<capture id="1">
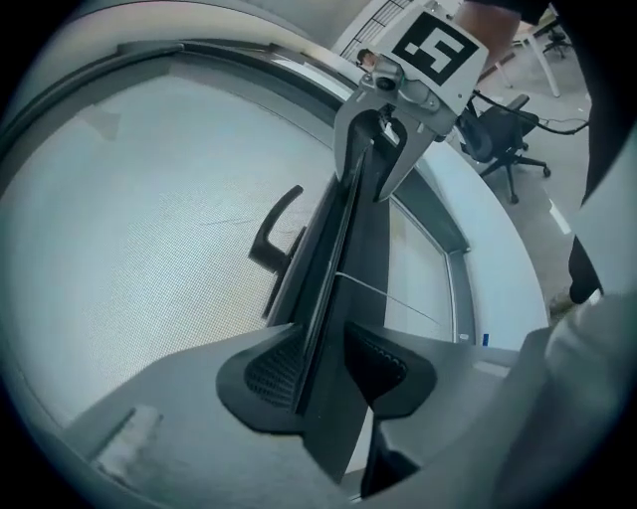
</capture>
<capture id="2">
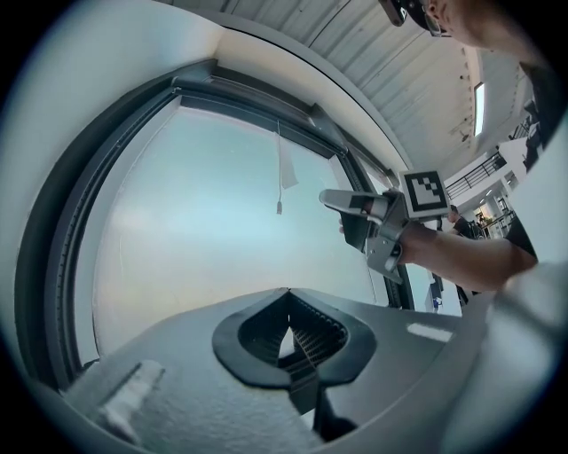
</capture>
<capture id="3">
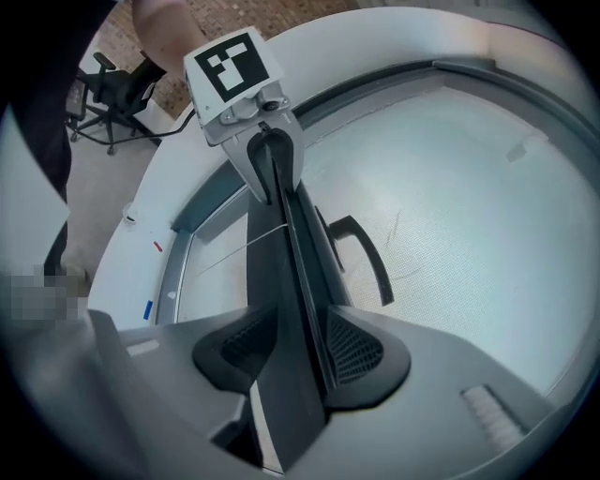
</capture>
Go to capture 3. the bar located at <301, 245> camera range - 133 millimeters.
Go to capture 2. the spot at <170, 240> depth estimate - 195 millimeters.
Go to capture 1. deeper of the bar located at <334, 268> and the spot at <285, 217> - The spot at <285, 217>.
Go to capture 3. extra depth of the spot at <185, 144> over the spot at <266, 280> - 238 millimeters.
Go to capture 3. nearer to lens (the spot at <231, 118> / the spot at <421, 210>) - The spot at <231, 118>.
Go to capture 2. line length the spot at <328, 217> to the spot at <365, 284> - 275 millimeters.
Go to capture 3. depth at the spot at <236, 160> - 147 millimeters.
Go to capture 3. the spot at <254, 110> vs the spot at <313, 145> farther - The spot at <313, 145>.
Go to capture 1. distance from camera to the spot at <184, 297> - 120 millimeters.
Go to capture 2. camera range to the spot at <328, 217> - 453 millimeters.
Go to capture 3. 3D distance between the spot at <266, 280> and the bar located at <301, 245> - 52 millimeters.
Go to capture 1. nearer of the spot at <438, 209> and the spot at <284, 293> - The spot at <284, 293>.
